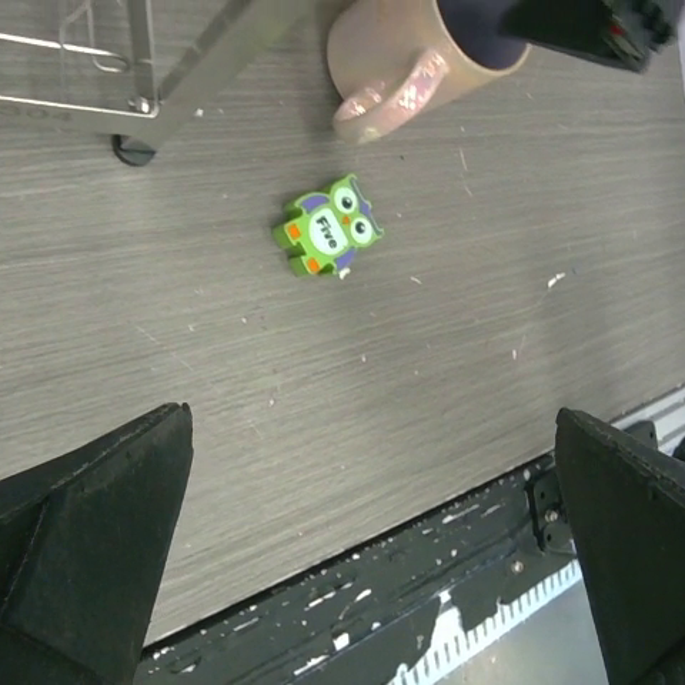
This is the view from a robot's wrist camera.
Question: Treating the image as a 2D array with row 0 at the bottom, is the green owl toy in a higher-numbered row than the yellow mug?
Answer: no

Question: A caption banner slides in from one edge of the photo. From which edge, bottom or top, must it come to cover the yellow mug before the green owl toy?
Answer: top

